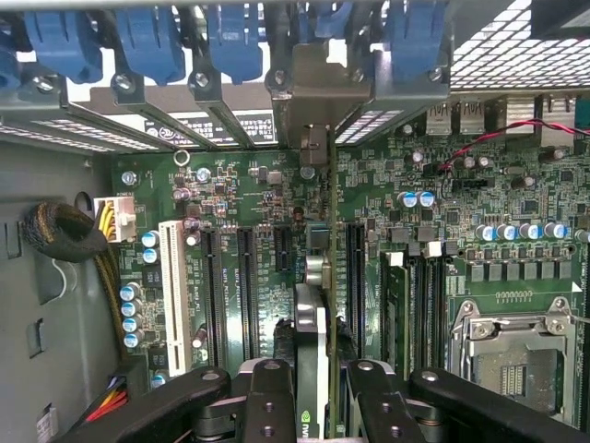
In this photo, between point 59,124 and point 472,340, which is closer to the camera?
point 59,124

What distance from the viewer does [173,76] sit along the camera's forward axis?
0.089 m

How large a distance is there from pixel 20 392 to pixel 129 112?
0.121 metres

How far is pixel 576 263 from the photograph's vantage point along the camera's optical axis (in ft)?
0.698

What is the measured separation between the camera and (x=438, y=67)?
93mm

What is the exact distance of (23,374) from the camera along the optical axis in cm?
14.3

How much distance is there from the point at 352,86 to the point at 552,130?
0.449 feet

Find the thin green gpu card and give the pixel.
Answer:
(318,305)

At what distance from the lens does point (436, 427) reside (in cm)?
9.0

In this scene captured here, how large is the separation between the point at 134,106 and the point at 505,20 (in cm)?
10.4

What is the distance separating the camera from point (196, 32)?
0.088 m

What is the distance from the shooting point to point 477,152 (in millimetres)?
205

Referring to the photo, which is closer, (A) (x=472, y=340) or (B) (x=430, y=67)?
(B) (x=430, y=67)

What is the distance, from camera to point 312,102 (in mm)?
102

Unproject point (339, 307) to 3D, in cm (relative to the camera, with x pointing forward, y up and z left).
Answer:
(21.2, -4.8, -2.7)

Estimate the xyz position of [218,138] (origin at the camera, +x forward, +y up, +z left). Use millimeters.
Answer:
(179, 43, 37)

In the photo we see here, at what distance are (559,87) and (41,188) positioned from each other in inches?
9.40

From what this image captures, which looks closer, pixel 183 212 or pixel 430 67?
pixel 430 67
